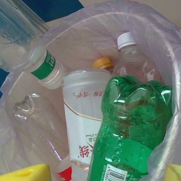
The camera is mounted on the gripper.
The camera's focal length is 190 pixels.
(1) how far sideways is the green bottle near column 127, row 135 from the tool tip
Report lengths in cm. Format: JSON Use signs: + is left.
Solution: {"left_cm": -1.5}
(2) Depth to the green bottle near column 127, row 135, please. Report lengths in cm. Format: JSON
Solution: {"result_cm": 14.3}
